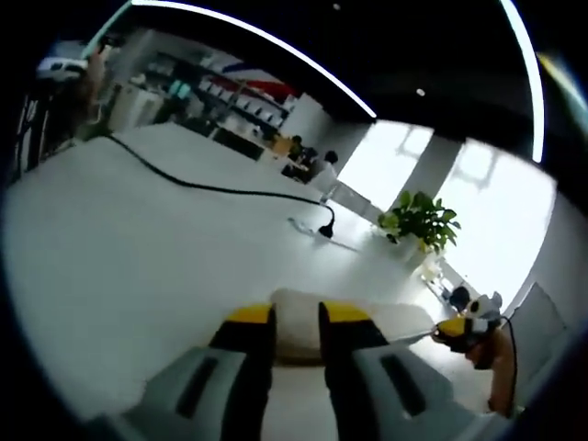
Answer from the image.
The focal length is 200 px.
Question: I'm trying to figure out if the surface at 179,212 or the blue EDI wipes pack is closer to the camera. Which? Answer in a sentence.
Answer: I don't see a blue EDI wipes pack.

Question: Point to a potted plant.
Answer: 417,225

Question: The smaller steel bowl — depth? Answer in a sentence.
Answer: I can't tell, because I don't see any smaller steel bowl.

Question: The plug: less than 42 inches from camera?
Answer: yes

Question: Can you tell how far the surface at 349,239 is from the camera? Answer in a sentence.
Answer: I'd say 21 inches.

